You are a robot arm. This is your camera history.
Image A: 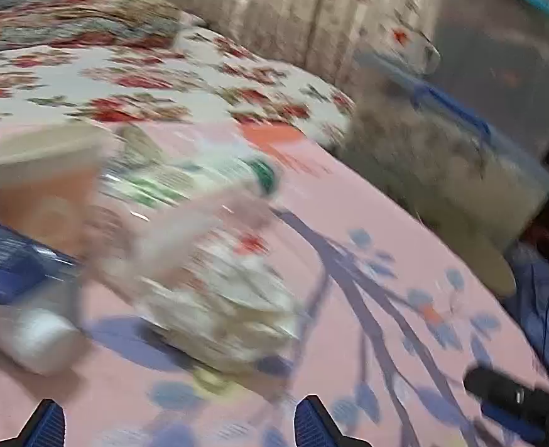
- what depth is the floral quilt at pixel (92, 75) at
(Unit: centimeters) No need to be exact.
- roughly 92 centimetres
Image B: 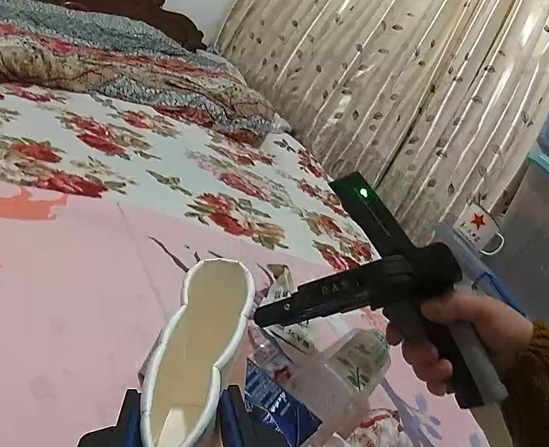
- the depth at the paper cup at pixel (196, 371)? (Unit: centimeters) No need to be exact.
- roughly 11 centimetres
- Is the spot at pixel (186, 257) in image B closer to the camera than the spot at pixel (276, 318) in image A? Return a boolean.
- false
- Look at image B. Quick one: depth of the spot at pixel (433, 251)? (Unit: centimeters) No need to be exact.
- roughly 29 centimetres
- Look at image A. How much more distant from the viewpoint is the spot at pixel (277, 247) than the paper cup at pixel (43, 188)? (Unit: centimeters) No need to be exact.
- roughly 15 centimetres
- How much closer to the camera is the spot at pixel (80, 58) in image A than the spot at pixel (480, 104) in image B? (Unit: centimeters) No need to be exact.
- 31 centimetres
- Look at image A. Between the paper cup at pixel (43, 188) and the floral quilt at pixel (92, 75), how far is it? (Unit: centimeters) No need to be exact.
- roughly 90 centimetres
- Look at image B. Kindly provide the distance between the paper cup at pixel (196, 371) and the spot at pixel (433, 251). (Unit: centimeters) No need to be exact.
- roughly 23 centimetres
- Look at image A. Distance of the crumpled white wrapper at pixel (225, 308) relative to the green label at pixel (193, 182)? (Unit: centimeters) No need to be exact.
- roughly 9 centimetres
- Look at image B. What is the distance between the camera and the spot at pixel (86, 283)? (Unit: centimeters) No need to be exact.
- roughly 30 centimetres
